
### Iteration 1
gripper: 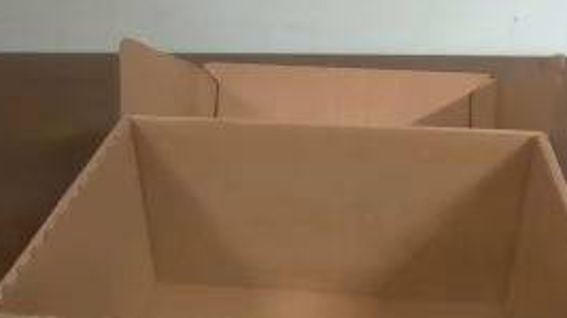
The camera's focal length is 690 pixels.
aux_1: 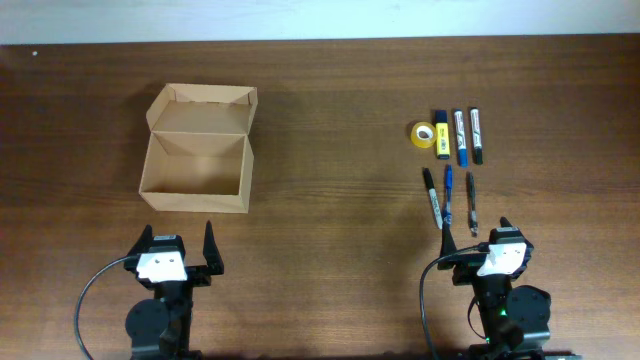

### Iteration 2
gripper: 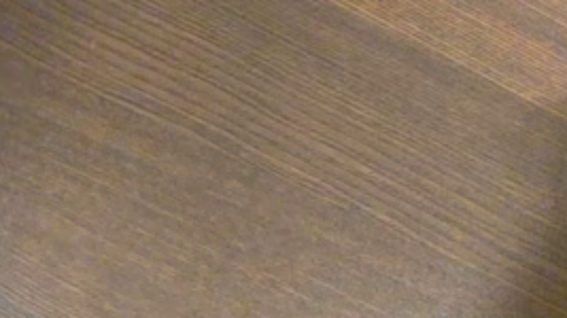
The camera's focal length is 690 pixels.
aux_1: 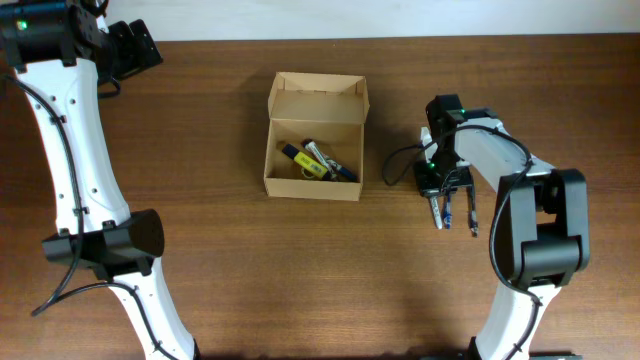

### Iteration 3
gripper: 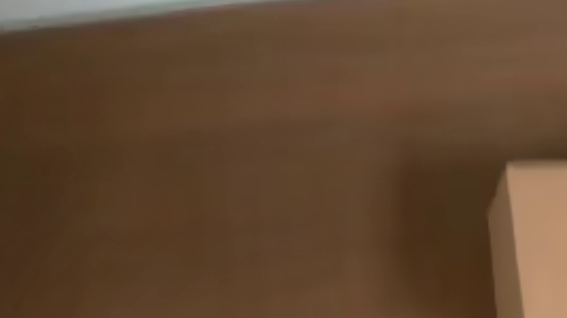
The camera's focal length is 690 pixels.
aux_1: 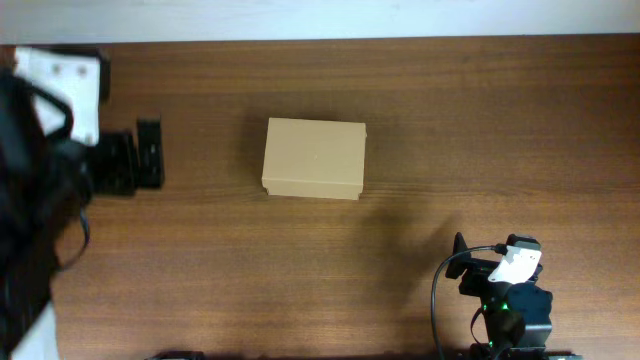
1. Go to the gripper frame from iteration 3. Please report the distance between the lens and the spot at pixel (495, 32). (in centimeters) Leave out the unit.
67.9
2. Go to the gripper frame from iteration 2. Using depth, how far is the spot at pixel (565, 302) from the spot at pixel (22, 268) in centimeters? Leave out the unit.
30.9
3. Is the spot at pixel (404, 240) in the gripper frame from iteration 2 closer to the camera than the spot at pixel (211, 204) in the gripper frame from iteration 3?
yes
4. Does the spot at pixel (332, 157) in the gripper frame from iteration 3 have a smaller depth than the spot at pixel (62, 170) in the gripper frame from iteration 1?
no
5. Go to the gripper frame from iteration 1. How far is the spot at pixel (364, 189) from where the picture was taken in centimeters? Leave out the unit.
32.6
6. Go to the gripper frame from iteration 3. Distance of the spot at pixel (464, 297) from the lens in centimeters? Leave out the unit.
55.8
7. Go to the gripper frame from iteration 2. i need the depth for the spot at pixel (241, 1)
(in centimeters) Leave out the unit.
39.8
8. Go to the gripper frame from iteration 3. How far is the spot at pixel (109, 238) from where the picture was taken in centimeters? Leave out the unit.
62.8
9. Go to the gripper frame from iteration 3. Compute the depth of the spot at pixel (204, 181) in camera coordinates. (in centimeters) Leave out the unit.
64.3
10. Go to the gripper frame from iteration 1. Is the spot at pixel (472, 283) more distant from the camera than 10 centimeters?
yes
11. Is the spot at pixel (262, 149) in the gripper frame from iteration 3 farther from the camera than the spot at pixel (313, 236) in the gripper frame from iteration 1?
yes
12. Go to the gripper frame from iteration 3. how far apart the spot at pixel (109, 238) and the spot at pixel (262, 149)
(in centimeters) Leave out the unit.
16.1
